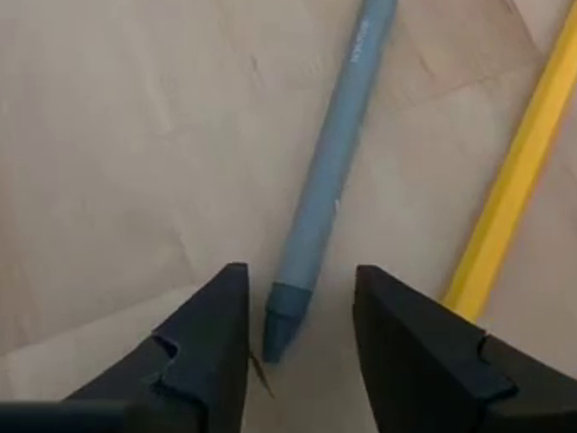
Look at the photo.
<question>Right or left: which way to slide the gripper toward the long yellow pencil at (550, 104)?</question>
<answer>right</answer>
<question>After a 1.1 centimetres push forward along its pointing axis, is the end effector still shy of the long yellow pencil at (550, 104)?</question>
<answer>Yes.</answer>
<question>How far forward, along the gripper's axis, is the loose grey crayon at (330, 153) from the tips of the jaws, in cm?</question>
<answer>1.7</answer>
<question>How far apart sideways are the gripper tips and the loose grey crayon at (330, 153), and in what direction, in cm? Positive means right.</question>
<answer>0.5</answer>
